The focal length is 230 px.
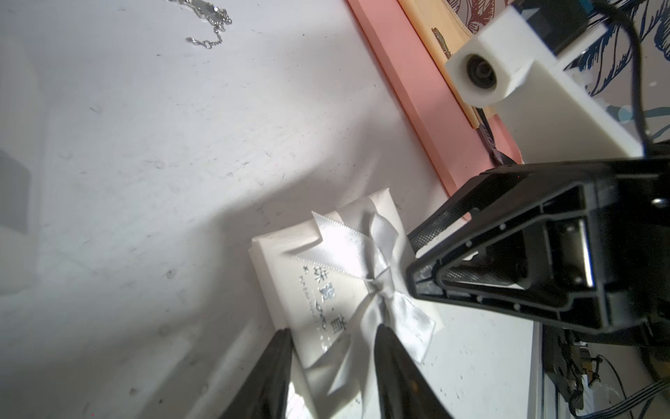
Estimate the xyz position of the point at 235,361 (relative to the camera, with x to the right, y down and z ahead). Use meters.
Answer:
(-0.046, 0.068, 0.109)

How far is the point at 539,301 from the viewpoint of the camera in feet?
0.35

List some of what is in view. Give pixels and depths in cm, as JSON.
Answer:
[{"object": "jewelry box", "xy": [327, 280], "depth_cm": 10.1}]

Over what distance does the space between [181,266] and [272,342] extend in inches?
2.25

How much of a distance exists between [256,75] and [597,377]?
0.56 meters

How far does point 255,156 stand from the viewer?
0.14 meters

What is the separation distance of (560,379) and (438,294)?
289mm

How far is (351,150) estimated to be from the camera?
190mm

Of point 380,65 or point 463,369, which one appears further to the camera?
point 380,65

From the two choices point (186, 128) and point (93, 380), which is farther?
point (186, 128)

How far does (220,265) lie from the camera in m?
0.12

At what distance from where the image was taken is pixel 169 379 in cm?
9.6

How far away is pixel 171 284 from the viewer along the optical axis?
0.10 m

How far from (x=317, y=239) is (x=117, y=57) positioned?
133 millimetres

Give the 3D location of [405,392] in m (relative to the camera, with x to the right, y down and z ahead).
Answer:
(0.020, 0.048, 0.064)

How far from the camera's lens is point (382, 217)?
117 millimetres

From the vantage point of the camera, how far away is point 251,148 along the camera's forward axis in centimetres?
14.3

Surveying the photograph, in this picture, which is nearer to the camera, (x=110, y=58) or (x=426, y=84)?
(x=110, y=58)
